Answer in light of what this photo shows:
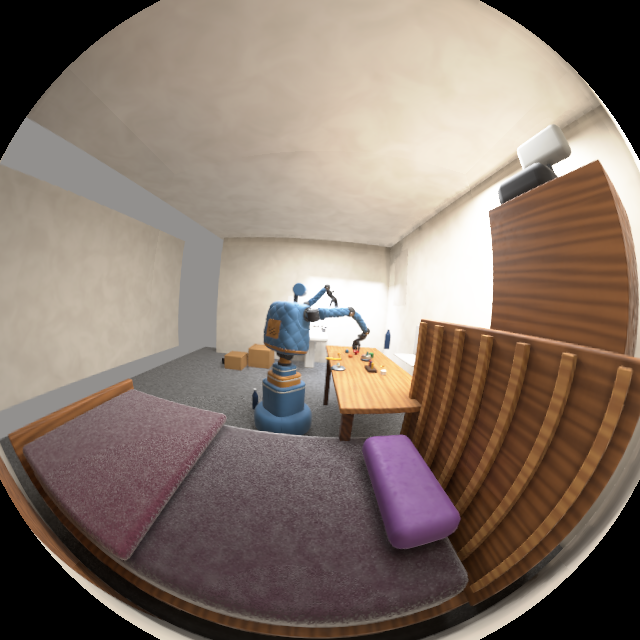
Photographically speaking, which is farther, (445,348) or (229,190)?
(229,190)

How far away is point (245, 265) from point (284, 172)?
2.738 meters

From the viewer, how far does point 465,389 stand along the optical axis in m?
0.649

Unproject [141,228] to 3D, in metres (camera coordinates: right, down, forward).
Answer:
(-3.255, -1.668, 2.721)

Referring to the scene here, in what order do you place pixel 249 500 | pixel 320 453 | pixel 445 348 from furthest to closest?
pixel 320 453 > pixel 445 348 > pixel 249 500

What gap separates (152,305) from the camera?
3.414m

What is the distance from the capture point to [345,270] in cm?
430.4

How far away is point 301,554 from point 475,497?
0.585 metres

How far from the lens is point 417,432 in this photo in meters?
0.899

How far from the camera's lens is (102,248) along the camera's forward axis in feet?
6.305

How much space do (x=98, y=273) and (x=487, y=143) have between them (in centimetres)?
472.5

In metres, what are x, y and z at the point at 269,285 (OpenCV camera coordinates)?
(-1.036, -0.708, 4.301)

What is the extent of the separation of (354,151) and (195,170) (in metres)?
1.608

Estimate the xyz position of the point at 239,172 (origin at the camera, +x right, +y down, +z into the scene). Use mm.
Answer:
(-841, -1540, 1774)

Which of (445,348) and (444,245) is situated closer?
(445,348)

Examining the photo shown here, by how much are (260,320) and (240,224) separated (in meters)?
1.967

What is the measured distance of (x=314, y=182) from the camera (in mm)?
2024

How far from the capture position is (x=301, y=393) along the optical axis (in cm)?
187.8

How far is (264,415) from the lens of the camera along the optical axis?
1753mm

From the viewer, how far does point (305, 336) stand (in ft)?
5.911

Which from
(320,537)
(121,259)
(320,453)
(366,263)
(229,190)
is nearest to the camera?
(320,537)

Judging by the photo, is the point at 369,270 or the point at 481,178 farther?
the point at 369,270

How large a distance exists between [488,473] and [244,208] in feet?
11.634
